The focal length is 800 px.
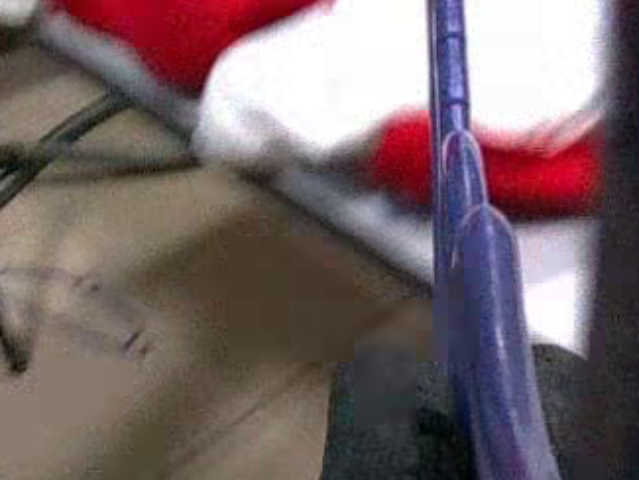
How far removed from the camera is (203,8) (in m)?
0.268

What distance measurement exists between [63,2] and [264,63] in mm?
104

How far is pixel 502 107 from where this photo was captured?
213 mm

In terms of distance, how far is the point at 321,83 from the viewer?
8.95 inches

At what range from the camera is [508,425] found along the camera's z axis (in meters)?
0.062

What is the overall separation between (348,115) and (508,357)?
0.522ft

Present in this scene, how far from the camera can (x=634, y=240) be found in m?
0.053

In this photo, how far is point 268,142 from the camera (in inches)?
9.26

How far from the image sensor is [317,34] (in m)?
0.238

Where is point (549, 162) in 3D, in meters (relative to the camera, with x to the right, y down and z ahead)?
(0.062, -0.021, 0.208)

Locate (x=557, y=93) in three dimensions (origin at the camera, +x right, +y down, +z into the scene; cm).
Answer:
(6.6, -4.0, 21.4)

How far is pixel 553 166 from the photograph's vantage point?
0.679 feet

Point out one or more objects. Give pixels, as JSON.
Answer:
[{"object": "thin blue hanger", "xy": [466, 252]}]

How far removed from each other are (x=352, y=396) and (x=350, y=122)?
150mm
